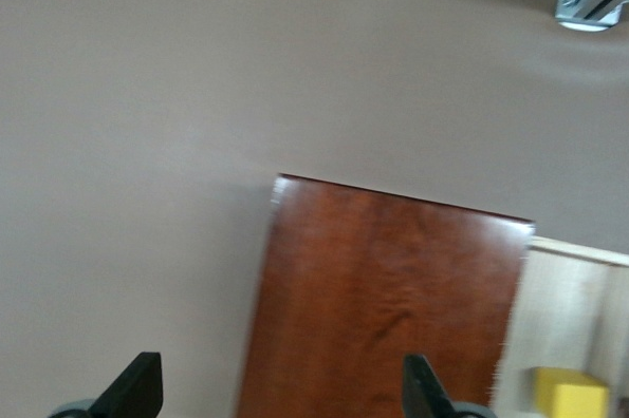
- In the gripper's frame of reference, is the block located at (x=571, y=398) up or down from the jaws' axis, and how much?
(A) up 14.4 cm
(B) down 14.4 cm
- B
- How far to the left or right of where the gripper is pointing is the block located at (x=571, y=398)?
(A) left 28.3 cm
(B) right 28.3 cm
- B
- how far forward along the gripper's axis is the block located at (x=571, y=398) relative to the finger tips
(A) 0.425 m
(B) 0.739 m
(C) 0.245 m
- C
